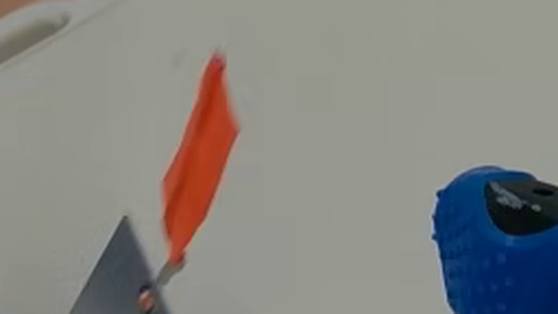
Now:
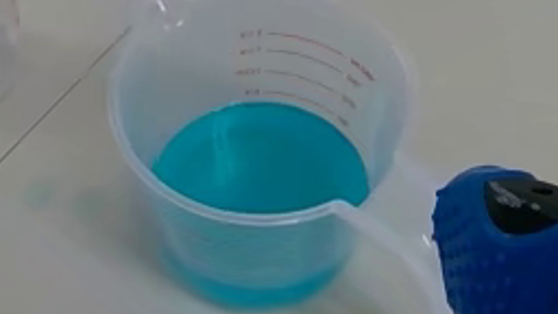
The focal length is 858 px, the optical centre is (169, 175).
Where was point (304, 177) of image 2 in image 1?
out of view
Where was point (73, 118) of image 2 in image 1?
out of view
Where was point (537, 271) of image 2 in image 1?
on the gripper
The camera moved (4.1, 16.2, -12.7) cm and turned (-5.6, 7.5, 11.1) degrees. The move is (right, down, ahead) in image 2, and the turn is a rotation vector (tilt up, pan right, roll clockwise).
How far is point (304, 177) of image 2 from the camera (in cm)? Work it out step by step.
Match in image 1: out of view, so can't triangulate
Estimated depth ≈ 32.5 cm
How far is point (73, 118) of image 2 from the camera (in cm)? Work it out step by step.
Match in image 1: out of view, so can't triangulate
Estimated depth ≈ 37.7 cm
